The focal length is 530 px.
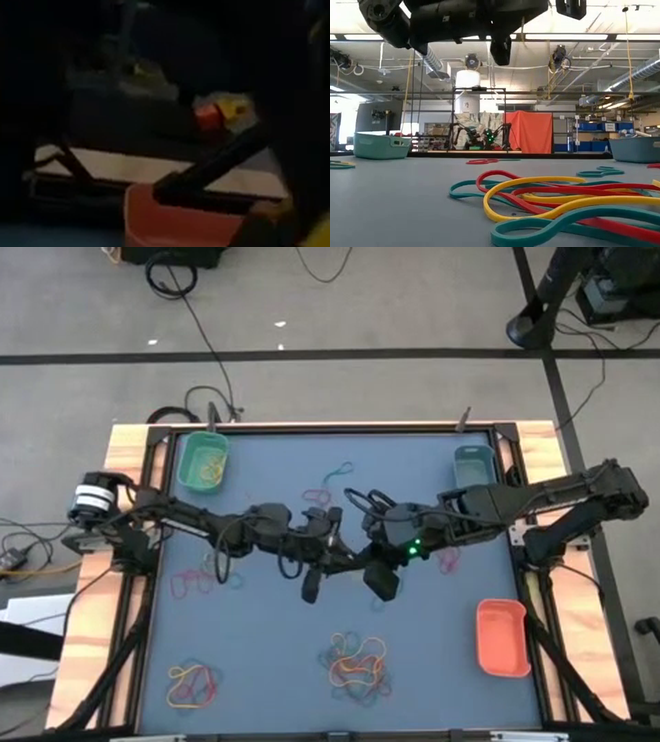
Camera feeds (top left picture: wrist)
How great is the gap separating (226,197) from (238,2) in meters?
0.516

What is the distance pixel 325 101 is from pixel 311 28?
13 mm

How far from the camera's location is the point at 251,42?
0.089 meters

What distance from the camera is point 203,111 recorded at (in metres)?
1.501

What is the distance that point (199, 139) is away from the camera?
1.461 meters

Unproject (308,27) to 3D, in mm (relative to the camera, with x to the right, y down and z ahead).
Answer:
(24, -16, 87)

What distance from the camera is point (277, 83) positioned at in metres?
0.087

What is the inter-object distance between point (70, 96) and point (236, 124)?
1040 millimetres

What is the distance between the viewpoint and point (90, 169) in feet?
2.096

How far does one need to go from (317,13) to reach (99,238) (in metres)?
0.453

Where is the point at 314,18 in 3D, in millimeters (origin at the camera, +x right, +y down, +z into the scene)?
(25, -18, 87)

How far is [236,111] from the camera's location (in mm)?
1509

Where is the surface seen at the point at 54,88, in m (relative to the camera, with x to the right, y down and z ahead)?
(-0.093, -0.029, 0.471)

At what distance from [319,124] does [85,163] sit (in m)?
0.581

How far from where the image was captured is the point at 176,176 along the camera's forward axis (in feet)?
1.709

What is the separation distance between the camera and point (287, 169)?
0.279 ft

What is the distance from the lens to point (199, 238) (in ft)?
1.682
